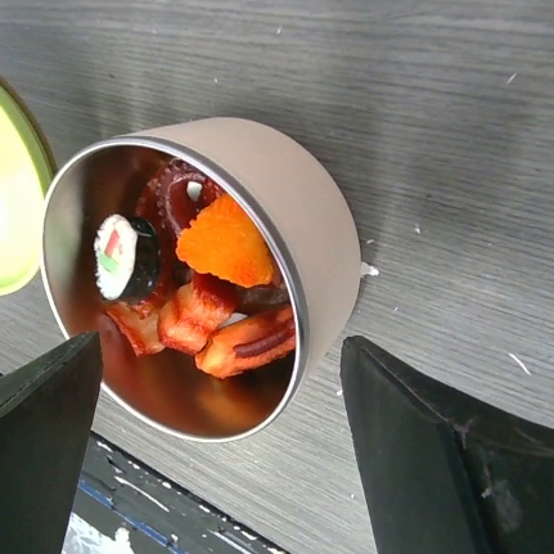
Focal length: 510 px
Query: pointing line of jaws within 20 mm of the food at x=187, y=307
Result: Nope.
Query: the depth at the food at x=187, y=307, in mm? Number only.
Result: 198
